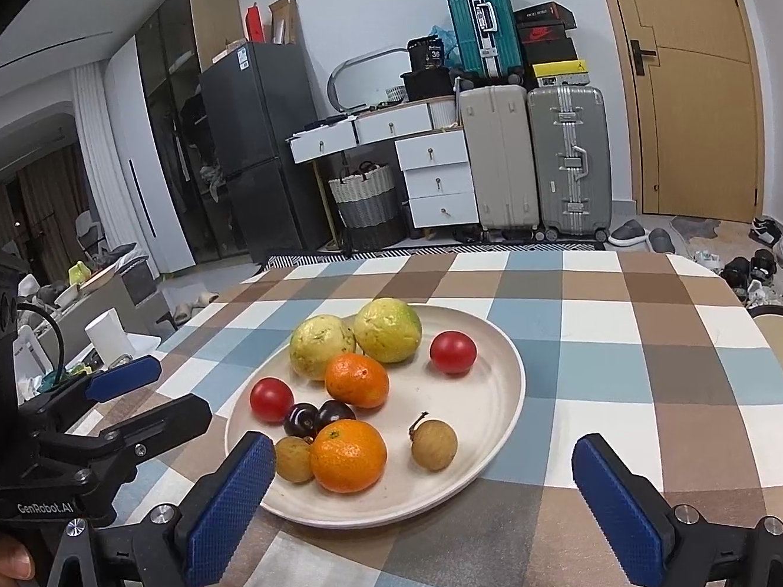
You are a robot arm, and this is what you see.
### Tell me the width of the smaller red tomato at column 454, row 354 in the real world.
Around 3.2 cm

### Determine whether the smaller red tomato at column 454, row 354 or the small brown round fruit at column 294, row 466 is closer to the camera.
The small brown round fruit

